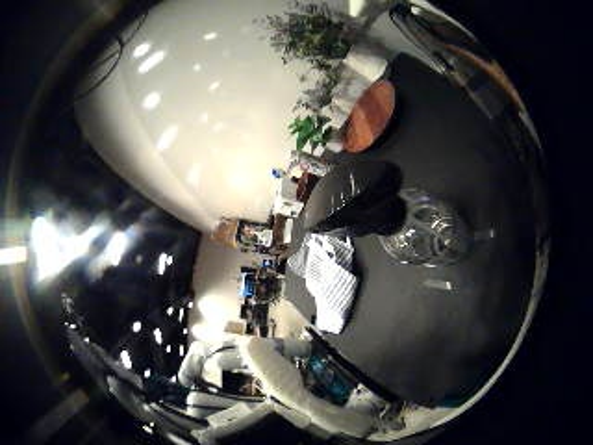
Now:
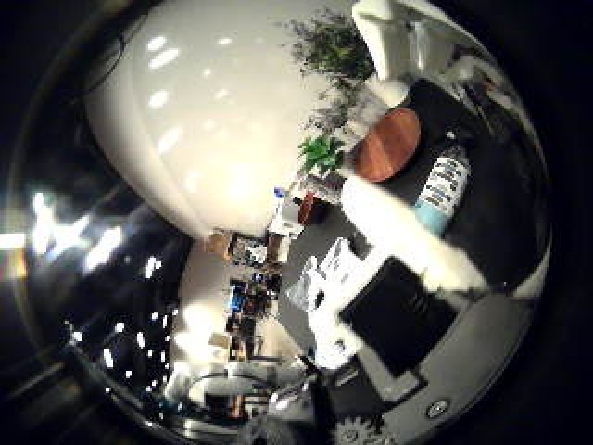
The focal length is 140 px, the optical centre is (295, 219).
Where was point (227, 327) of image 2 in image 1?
[241, 314]
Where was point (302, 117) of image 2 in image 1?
[291, 100]
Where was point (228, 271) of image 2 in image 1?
[238, 259]
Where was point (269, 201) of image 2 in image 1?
[270, 183]
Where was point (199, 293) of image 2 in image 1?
[212, 284]
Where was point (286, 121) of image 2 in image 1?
[276, 105]
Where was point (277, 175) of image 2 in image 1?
[274, 157]
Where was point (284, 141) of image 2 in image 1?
[278, 125]
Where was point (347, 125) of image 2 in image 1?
[333, 102]
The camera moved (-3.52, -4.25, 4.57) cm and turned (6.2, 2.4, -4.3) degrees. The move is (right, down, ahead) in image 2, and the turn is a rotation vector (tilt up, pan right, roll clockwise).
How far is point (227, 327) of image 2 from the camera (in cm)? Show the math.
Same point in image 1: (241, 314)
Lens distortion: too large to triangulate
Depth ~ 436.4 cm
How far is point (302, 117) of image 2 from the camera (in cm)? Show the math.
Same point in image 1: (291, 100)
Lens distortion: too large to triangulate
Depth ~ 58.7 cm
